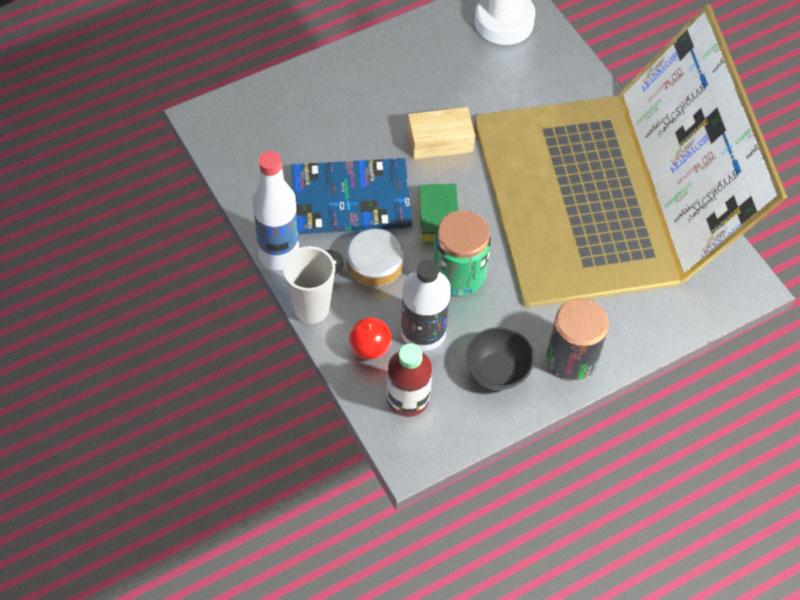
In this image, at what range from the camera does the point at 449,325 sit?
1.999 meters

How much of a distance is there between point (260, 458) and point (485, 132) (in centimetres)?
104.6

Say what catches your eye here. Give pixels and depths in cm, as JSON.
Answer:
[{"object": "laptop", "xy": [631, 176], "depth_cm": 213.0}, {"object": "bottle", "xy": [409, 381], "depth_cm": 184.2}]

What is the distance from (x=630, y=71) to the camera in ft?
11.429

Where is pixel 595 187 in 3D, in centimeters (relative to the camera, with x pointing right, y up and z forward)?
(30.1, 17.3, 211.8)

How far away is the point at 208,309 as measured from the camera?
3.096 meters

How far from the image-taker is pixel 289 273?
6.371 ft

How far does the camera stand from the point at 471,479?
289.6 centimetres

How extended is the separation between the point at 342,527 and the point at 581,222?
40.55 inches

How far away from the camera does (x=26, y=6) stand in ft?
11.654

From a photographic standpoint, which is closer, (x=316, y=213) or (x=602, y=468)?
(x=316, y=213)

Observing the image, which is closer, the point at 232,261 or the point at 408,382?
the point at 408,382

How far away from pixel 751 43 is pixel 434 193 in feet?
5.763

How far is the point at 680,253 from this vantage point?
2.041 m

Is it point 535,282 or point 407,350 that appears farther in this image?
point 535,282

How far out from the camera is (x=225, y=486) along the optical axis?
2.876 metres

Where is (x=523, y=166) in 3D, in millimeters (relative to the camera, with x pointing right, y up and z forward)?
(191, 207, 2136)

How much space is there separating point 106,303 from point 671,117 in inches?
58.91
